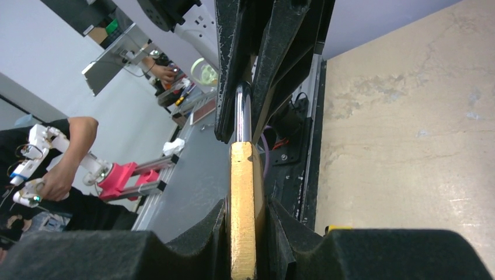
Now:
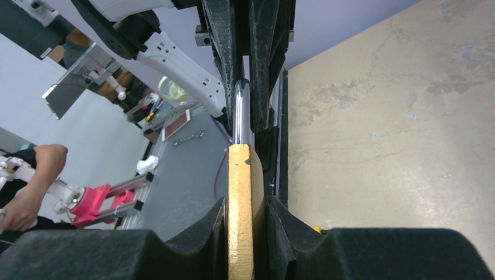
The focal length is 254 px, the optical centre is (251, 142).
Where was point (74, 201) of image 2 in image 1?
[102, 175]
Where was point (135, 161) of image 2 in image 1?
[162, 143]
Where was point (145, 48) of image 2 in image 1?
[183, 20]
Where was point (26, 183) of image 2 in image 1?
[61, 153]
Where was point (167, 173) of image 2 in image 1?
[192, 157]
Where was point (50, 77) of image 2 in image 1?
[91, 57]
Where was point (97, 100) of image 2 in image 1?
[131, 81]
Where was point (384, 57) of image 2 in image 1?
[441, 49]
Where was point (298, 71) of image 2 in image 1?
[338, 61]
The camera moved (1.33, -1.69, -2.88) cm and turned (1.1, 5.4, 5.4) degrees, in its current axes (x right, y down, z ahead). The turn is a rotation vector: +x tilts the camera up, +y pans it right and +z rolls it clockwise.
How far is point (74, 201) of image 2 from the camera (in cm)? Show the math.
In image 1: (102, 175)
Lens distortion: small
Without the rotation = (102, 175) rotated by (-1.1, -5.4, -5.4) degrees = (72, 198)
Shift in y = 198 − 201 = -3 px, too small to triangulate
Estimated depth ≈ 95.8 cm
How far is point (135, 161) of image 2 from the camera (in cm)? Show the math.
In image 1: (162, 143)
Lens distortion: small
Without the rotation = (162, 143) rotated by (-1.1, -5.4, -5.4) degrees = (135, 158)
Shift in y = 158 − 161 = -3 px, too small to triangulate
Estimated depth ≈ 281.3 cm
